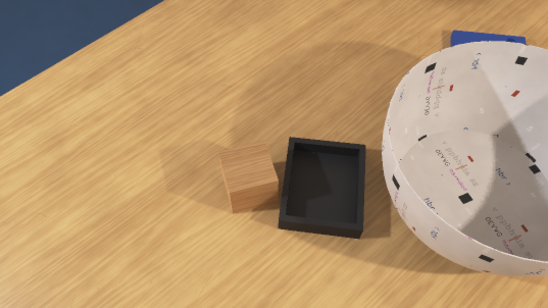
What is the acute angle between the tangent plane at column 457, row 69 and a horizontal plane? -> 81 deg.
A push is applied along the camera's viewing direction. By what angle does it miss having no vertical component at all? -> 58 deg.
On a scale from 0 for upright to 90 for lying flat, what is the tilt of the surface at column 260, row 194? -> 0 deg.
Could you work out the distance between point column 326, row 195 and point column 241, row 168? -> 10.4 cm.
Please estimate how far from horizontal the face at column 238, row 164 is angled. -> 0 deg.
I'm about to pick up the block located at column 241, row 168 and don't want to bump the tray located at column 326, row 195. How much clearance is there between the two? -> 0.4 cm.
